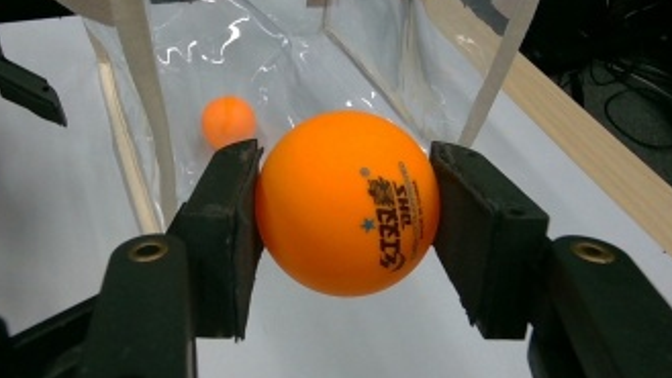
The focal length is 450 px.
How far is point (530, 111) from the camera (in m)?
0.445
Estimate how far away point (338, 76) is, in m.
0.414
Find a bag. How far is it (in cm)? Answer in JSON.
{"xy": [309, 9], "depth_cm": 43.7}
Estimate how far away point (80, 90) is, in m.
0.358
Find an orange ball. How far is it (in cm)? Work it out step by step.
Pixel: (227, 125)
Edges: (203, 128), (251, 112)
Apparent span = sqrt((251 - 203)^2 + (128 - 112)^2) = 51 px
Actual span: about 3.7 cm
Distance = focal length * actual span / apparent span = 450 * 3.7 / 51 = 32.6 cm
